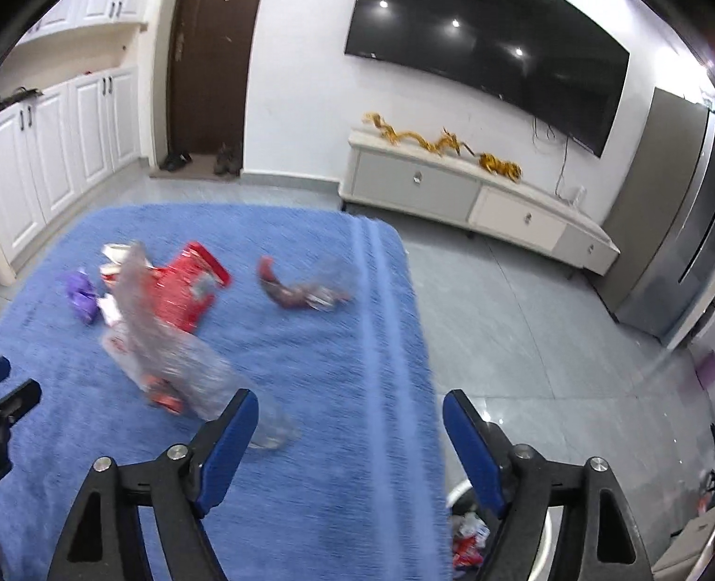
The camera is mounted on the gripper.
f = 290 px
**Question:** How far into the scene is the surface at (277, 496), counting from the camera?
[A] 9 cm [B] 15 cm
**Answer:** B

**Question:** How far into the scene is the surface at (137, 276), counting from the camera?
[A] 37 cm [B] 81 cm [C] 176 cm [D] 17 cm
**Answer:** D

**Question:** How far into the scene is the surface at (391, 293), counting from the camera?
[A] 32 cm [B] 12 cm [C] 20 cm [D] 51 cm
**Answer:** A

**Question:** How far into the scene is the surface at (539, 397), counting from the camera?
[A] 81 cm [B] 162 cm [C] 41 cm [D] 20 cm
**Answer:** A

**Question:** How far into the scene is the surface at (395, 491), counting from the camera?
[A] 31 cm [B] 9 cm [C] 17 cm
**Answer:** C

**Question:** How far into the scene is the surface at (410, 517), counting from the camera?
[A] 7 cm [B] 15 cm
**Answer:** B

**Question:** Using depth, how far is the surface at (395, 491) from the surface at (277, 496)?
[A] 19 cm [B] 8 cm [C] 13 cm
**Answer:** B

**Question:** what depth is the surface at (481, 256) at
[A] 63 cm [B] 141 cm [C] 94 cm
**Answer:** B

